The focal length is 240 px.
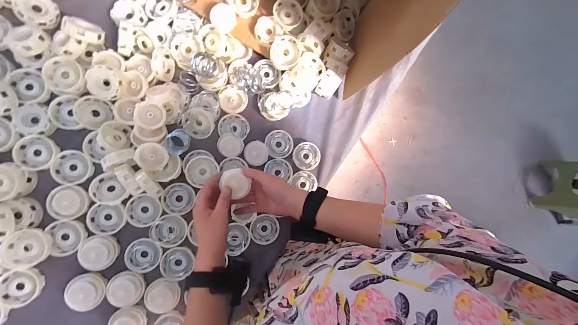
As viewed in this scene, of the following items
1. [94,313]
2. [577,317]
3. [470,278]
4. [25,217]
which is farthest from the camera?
[94,313]

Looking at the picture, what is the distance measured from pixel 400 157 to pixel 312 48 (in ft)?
2.661

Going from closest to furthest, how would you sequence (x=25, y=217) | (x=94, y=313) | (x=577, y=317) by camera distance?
(x=577, y=317) → (x=25, y=217) → (x=94, y=313)

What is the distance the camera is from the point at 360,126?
22.13 inches

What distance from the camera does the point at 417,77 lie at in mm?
1019

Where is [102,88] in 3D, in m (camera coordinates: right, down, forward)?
(-0.334, -0.132, 0.436)

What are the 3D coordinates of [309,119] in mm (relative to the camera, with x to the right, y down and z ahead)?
(47, -97, 553)

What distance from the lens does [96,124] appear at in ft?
1.470

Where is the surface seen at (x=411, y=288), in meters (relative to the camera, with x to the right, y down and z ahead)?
(0.107, 0.111, 0.213)

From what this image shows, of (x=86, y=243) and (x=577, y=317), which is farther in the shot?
(x=86, y=243)

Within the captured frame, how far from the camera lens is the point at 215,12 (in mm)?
482

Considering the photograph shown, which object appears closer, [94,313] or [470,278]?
[470,278]

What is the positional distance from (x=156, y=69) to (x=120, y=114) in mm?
109

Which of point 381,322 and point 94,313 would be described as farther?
point 94,313

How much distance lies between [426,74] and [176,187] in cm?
103.8

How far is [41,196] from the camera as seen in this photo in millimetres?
430

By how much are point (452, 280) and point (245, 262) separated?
296mm

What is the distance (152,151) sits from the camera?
17.33 inches

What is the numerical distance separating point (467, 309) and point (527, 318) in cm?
3.3

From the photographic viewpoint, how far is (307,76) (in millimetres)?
505

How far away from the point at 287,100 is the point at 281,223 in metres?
0.267

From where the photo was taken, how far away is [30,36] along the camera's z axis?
0.425m

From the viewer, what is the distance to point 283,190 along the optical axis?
396mm
